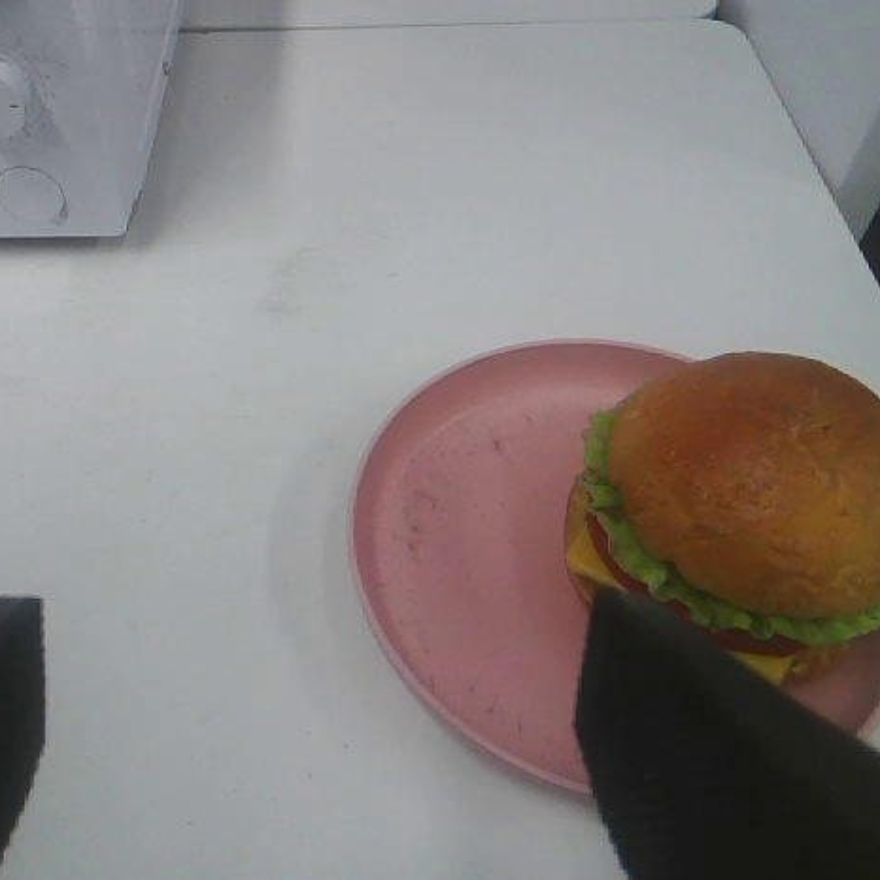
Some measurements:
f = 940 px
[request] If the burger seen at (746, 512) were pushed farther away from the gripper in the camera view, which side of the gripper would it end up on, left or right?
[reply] right
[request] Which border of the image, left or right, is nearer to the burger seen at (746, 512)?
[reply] right
